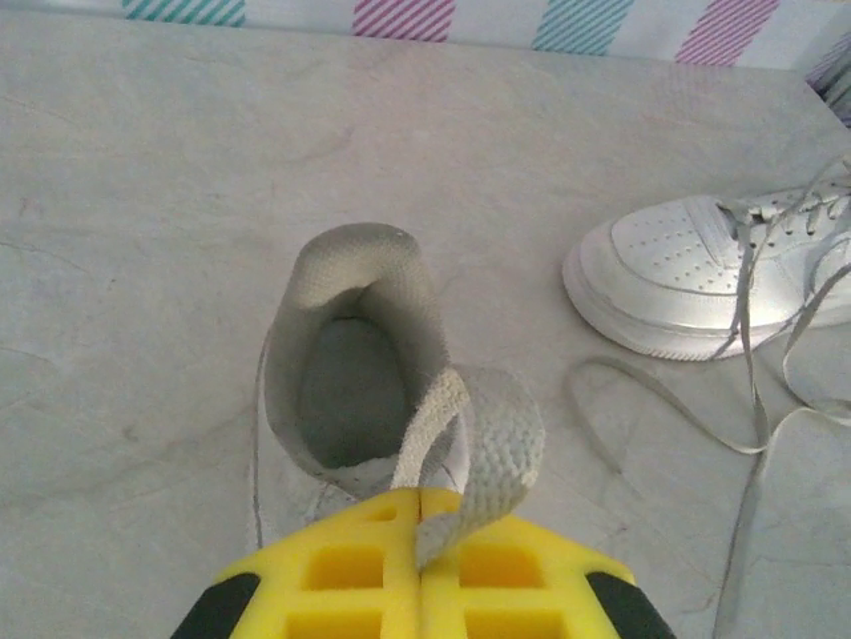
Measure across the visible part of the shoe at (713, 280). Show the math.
Actual size ≈ 10.6 cm
Opposite edges: (702, 196), (724, 356)
Size in pixels = √((724 − 702)² + (356 − 196)²) = 162 px
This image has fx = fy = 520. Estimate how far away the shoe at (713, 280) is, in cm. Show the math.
Distance = focal length × actual size / size in pixels = 520 × 10.6 / 162 = 34.0 cm
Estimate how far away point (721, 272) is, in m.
0.316
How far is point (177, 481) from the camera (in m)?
0.238
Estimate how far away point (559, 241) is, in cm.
37.5
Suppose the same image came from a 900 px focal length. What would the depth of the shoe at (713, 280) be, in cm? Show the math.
Distance = focal length × actual size / size in pixels = 900 × 10.6 / 162 = 58.9 cm
